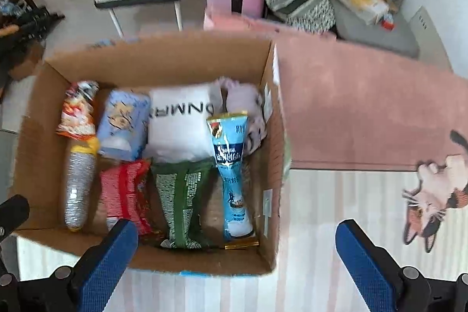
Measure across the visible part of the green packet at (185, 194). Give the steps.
Actual size ≈ 10.2 cm
Edge pixels: (182, 161), (192, 249)
Apparent size = √((192 − 182)² + (249 − 161)²) = 89 px
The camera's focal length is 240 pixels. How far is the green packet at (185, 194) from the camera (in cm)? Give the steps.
Depth = focal length × actual size / apparent size = 240 × 10.2 / 89 = 27.5 cm
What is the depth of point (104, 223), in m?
0.293
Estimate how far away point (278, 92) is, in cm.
23.0
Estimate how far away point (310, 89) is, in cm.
34.9
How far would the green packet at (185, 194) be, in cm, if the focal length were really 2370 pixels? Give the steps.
Depth = focal length × actual size / apparent size = 2370 × 10.2 / 89 = 271.6 cm
